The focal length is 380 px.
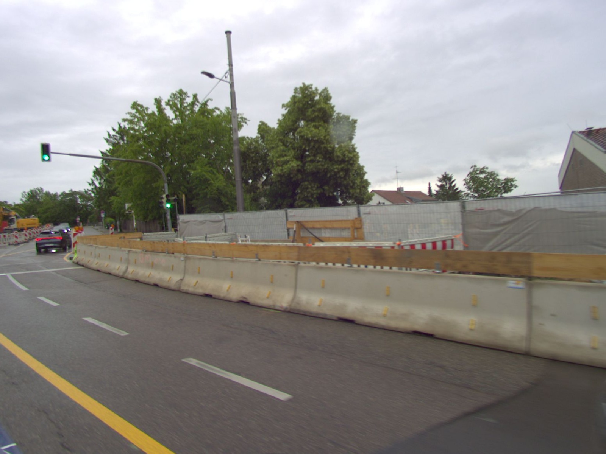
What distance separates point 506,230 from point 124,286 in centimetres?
1083

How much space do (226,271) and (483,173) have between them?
1357 inches

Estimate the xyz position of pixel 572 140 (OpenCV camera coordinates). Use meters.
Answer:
(14.56, -4.58, 21.54)

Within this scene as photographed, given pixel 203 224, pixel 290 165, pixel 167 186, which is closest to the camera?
pixel 290 165

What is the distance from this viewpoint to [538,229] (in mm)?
9332

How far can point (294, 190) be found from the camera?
1913 cm

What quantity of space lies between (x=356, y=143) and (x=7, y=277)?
1344 cm

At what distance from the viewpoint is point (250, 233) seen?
16.5 m

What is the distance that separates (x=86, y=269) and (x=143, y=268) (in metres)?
3.95

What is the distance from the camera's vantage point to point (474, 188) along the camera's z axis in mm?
37071

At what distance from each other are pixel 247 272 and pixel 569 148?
2260cm

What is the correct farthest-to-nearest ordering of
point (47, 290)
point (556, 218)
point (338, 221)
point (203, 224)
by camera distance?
point (203, 224), point (338, 221), point (556, 218), point (47, 290)

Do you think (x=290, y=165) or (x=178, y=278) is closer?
(x=178, y=278)

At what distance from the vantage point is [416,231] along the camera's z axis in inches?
459

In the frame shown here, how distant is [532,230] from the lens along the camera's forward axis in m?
9.45

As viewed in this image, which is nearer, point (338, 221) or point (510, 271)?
point (510, 271)

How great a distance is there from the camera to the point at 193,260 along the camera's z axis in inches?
343

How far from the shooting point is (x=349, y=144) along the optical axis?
16.0 m

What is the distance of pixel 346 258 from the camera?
6145 mm

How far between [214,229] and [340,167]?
6.47 m

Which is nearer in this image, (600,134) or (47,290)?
(47,290)

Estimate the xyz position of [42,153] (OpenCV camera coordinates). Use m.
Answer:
(-14.03, -3.83, 19.42)

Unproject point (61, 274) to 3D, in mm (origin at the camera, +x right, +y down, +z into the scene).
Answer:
(-7964, 1508, 11935)
